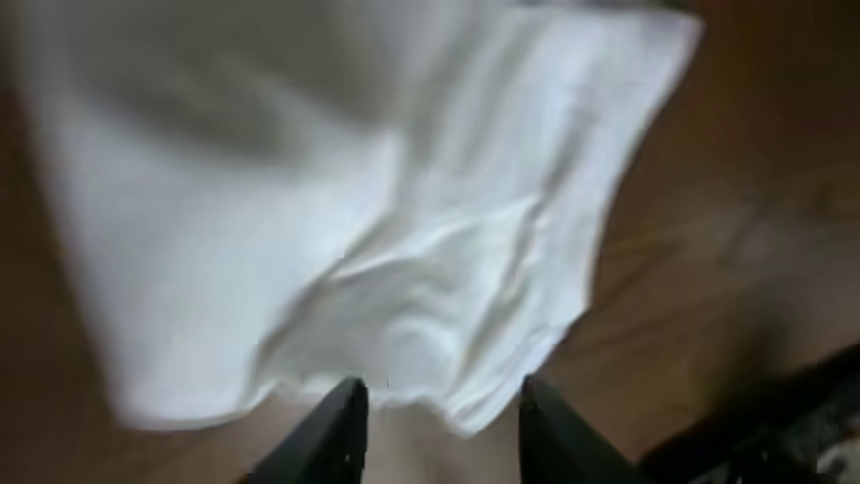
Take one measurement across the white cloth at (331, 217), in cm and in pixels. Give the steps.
Actual size ≈ 26.9 cm
Opposite edges: (55, 217), (604, 217)
Size in pixels = 604 - 55 = 549 px
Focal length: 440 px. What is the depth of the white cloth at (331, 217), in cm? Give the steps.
Depth = focal length · actual size / size in pixels = 440 · 26.9 / 549 = 21.6 cm
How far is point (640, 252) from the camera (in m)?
0.286
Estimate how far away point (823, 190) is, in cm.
33.2
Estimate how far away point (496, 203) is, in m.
0.237
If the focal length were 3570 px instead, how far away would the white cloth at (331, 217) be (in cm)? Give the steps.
Depth = focal length · actual size / size in pixels = 3570 · 26.9 / 549 = 174.9 cm
